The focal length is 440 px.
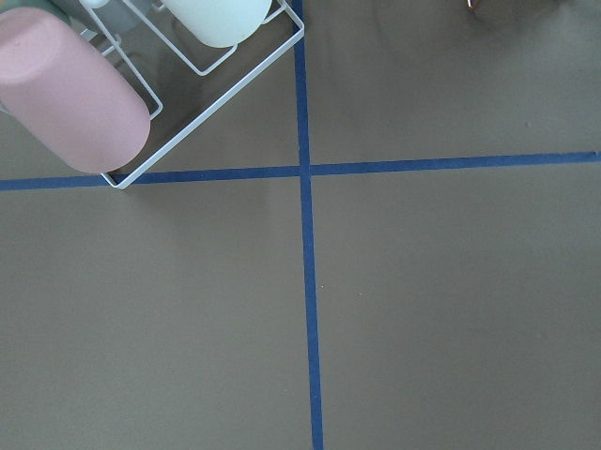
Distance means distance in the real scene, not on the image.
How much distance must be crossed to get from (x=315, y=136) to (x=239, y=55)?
105 mm

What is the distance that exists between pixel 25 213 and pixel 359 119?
1.077ft

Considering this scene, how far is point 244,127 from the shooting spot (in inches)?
16.23

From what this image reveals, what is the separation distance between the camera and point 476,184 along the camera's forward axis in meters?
0.404

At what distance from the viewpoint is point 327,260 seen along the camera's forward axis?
40.6 cm

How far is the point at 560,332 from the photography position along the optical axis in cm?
39.7

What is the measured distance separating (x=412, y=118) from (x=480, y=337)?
211mm

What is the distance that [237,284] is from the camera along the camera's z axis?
408 mm

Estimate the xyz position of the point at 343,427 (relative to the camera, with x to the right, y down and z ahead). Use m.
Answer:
(0.039, 0.184, 0.401)

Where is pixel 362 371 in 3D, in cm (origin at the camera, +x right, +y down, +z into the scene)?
(5.6, 13.3, 40.2)

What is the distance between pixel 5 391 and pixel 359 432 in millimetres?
335

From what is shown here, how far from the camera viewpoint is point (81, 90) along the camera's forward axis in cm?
28.2

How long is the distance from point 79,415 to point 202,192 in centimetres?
23.9

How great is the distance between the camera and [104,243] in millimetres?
412

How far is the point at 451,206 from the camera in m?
0.404

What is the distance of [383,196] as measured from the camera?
16.00 inches

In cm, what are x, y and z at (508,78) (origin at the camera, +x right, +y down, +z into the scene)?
(19.3, -13.9, 40.6)

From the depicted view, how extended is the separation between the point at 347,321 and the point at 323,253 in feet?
0.218
